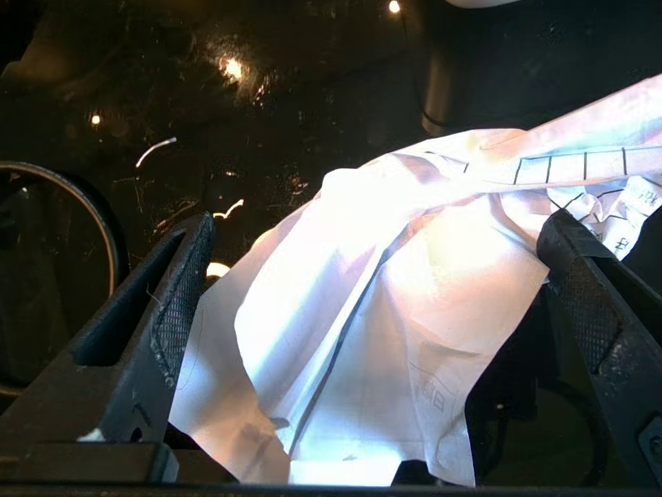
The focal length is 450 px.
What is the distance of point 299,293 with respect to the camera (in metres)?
0.108

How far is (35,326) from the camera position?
0.180 meters

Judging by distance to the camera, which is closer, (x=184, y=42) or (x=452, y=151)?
(x=452, y=151)

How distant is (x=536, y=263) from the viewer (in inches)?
4.09

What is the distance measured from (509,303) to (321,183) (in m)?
0.077

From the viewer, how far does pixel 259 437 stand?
4.54 inches

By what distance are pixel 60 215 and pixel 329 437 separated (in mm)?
141

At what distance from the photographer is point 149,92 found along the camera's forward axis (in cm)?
17.1

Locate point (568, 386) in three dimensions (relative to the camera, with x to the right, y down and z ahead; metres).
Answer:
(0.076, 0.044, 0.137)

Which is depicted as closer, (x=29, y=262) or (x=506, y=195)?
(x=506, y=195)

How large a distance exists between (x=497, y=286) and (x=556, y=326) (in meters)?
0.052

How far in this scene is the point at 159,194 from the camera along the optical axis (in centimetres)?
16.8

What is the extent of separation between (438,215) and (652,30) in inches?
3.85

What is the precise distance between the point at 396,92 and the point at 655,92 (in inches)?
2.93

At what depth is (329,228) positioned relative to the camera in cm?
11.2

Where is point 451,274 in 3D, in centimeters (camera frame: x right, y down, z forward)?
(3.0, 0.6, 10.7)

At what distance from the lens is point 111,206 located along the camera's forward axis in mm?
173

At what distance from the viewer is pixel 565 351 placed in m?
0.138

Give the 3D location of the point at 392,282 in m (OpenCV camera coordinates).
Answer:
(0.016, 0.009, 0.110)

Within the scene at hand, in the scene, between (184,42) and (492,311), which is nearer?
(492,311)
